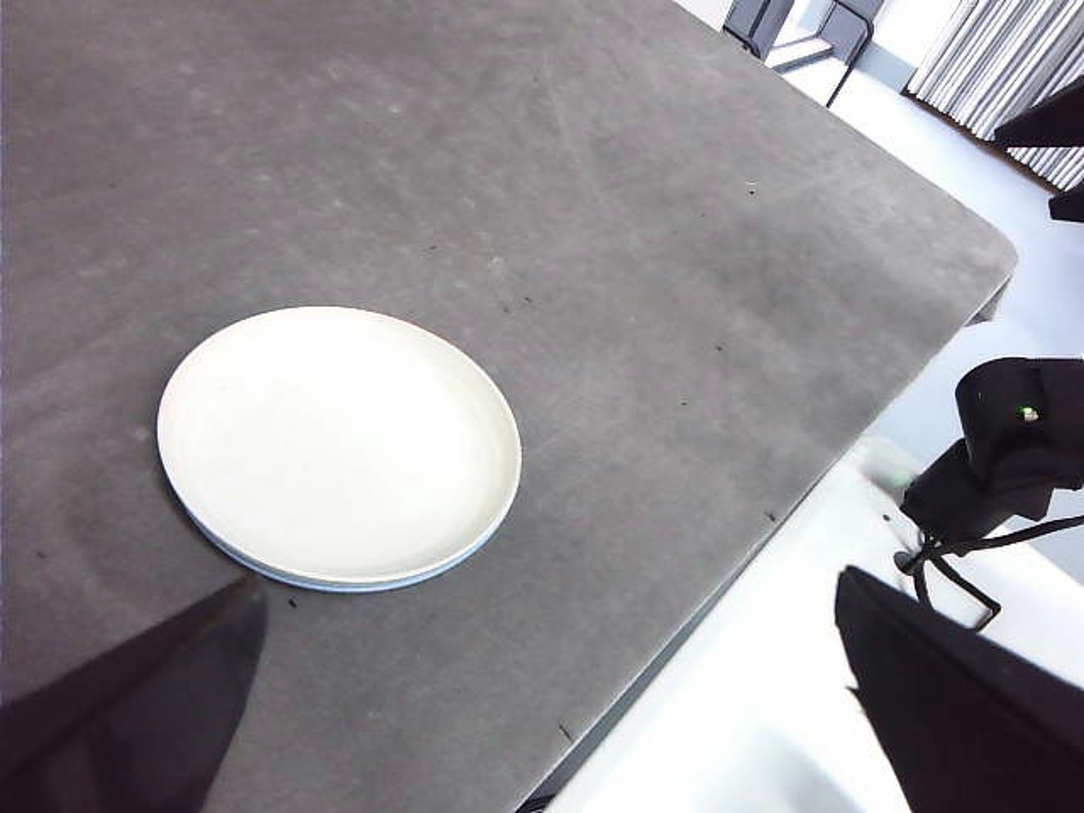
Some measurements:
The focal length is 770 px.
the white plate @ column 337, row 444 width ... 21.0 cm
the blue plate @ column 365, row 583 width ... 21.0 cm
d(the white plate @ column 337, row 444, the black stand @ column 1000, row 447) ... 41.7 cm
